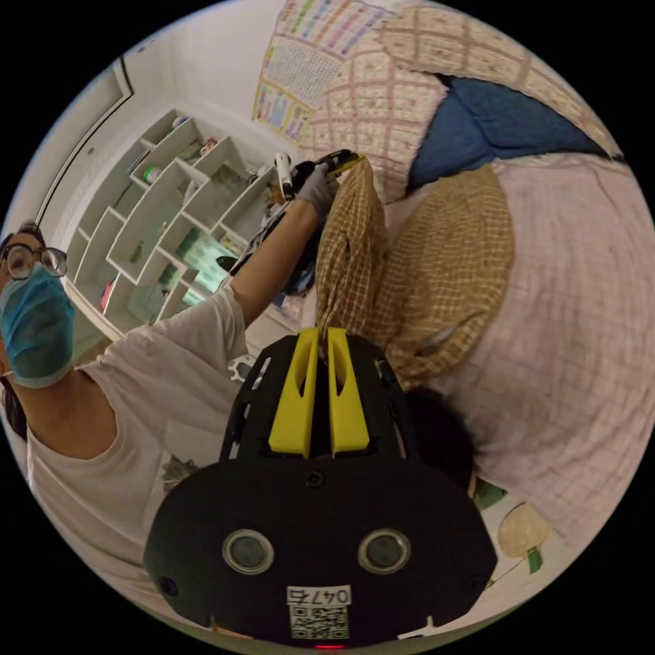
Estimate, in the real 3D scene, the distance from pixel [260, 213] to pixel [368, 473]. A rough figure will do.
About 2488 mm
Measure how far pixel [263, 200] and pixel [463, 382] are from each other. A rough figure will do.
About 2431 mm
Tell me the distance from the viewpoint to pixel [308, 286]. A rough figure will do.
About 967 mm
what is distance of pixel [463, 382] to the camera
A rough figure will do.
About 209 mm
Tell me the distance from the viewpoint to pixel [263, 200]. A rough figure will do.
About 1817 mm
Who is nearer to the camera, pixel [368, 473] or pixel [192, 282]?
Pixel [368, 473]
